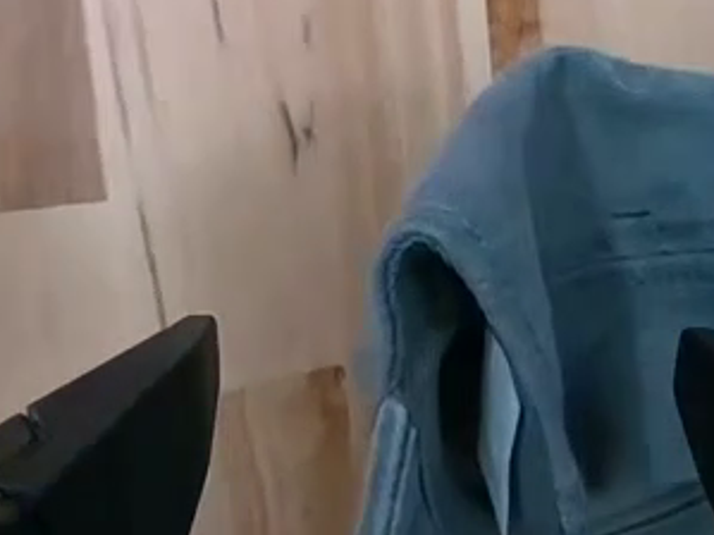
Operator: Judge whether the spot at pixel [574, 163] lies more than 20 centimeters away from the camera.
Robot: Nope.
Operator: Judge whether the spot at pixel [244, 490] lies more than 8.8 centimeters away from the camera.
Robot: Yep.
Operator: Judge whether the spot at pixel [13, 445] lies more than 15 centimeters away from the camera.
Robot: Nope.
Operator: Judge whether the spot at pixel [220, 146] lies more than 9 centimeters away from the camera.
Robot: Yep.
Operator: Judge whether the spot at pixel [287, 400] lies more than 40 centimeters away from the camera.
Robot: Nope.
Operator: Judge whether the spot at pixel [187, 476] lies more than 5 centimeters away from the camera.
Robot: Yep.
